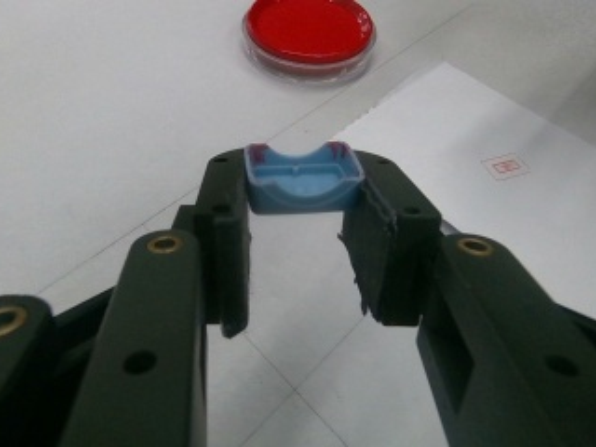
The small blue plastic cap @ (300, 177) sits 0.083 m from the camera.
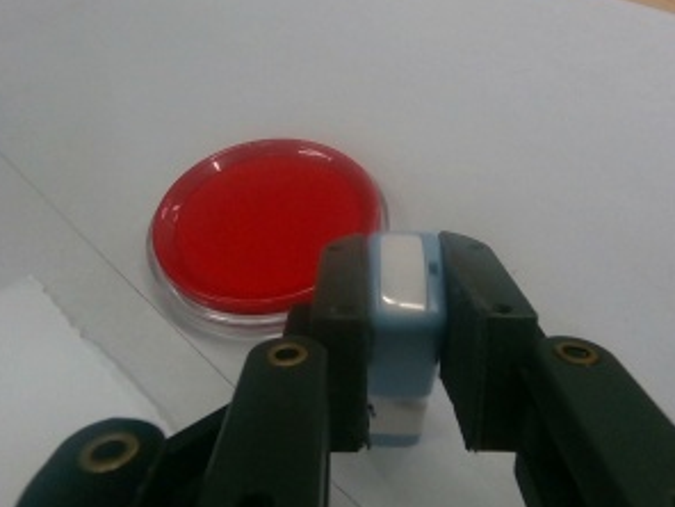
The small pale-blue stamp @ (402, 318) sits 0.086 m from the camera.
